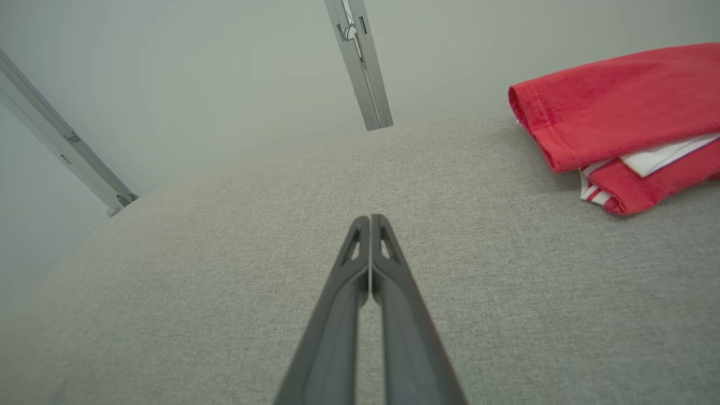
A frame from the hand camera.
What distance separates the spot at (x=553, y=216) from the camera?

207 mm

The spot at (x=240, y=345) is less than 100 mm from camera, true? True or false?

False

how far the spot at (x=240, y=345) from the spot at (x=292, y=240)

101 mm

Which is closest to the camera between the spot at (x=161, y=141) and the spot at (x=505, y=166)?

The spot at (x=505, y=166)

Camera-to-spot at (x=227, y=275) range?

270 mm

